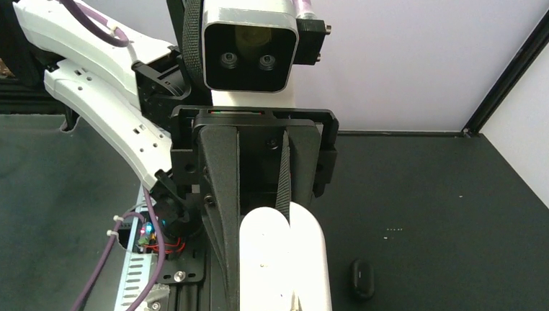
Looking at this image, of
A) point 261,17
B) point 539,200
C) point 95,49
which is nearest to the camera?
point 261,17

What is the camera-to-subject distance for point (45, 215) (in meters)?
0.51

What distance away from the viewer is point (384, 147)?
2.423ft

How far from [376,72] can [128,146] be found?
0.57m

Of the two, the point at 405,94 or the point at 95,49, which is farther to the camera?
the point at 405,94

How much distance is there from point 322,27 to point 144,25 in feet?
1.78

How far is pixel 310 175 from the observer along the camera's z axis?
6.46 inches

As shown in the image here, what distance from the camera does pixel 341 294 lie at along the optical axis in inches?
18.80

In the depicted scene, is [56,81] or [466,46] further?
[466,46]

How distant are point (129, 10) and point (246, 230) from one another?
0.57 meters

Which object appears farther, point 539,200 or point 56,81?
point 539,200

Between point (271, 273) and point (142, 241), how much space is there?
40.8 cm

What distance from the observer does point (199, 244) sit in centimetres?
49.8

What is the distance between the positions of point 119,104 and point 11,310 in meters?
0.31

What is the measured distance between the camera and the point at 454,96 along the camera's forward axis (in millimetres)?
807

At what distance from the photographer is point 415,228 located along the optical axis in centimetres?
58.3

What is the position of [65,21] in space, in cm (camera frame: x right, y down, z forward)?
(-21.8, -13.9, 32.3)

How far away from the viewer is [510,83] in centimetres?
75.8

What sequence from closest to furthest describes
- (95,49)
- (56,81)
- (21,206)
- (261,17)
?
(261,17)
(95,49)
(56,81)
(21,206)

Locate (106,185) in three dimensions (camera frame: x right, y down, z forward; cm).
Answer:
(-30.4, 5.4, 56.5)

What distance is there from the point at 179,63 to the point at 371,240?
17.29 inches

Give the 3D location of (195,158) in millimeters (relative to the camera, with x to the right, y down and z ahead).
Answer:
(-47, 2, 185)

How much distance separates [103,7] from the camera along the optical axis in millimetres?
556
